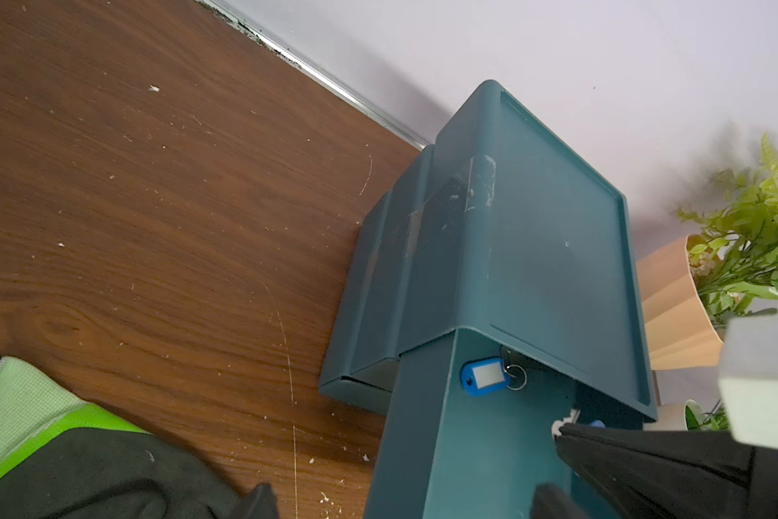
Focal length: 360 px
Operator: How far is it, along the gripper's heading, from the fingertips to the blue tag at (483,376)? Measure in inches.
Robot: 6.0
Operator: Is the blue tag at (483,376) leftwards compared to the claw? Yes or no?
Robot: no
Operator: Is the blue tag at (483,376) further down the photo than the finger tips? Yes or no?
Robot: no
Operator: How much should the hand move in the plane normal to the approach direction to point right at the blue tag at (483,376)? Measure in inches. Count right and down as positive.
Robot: 2.4, 3.6
